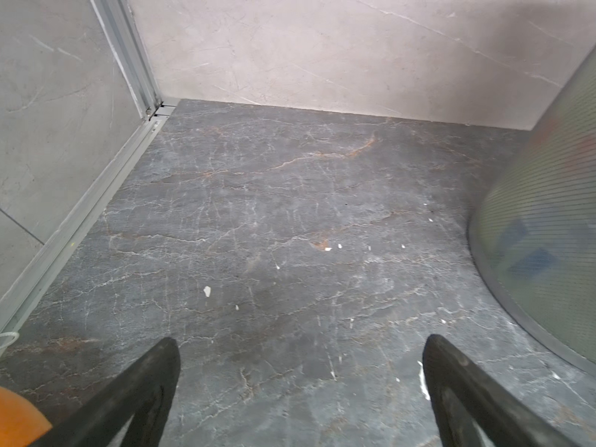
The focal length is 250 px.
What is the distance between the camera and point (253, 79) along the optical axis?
0.42 m

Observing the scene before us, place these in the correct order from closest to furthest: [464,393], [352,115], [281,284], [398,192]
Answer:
[464,393] → [281,284] → [398,192] → [352,115]

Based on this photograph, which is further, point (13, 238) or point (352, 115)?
point (352, 115)

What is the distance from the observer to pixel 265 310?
23.6 cm

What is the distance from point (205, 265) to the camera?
10.19 inches

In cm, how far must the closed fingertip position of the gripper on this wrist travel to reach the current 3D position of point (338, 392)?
13.3

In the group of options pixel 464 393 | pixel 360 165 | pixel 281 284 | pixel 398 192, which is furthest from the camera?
pixel 360 165

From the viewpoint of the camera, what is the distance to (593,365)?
8.11 inches

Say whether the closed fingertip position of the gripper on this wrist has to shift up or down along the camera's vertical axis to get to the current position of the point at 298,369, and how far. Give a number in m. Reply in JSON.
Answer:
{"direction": "down", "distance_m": 0.065}

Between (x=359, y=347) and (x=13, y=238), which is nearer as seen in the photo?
(x=359, y=347)

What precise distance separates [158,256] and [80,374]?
0.10 m

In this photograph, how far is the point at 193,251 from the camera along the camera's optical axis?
0.27m

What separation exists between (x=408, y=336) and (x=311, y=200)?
0.563ft

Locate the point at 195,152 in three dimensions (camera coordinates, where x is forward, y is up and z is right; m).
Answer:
(0.358, 0.095, -0.147)

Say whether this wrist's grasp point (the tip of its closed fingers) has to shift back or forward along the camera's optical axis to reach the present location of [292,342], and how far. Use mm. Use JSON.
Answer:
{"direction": "forward", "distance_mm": 124}

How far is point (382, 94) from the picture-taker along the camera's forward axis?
429 millimetres

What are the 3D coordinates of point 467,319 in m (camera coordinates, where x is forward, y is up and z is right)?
(0.237, -0.084, 0.160)

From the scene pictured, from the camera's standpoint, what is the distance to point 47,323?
8.86 inches

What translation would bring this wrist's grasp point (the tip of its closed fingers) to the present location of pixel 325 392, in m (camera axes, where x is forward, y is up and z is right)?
(0.104, -0.077, 0.020)

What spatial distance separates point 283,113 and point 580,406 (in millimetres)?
461

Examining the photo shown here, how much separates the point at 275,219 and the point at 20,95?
29.2 cm

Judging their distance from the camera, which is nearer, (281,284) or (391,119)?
(281,284)

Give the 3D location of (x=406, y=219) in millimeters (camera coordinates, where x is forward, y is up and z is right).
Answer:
(303, 5, 133)

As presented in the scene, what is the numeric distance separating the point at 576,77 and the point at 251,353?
32.0cm

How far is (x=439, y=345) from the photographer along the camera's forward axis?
8.6 cm

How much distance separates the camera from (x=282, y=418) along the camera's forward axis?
0.627 ft

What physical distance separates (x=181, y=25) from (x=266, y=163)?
23.7 cm
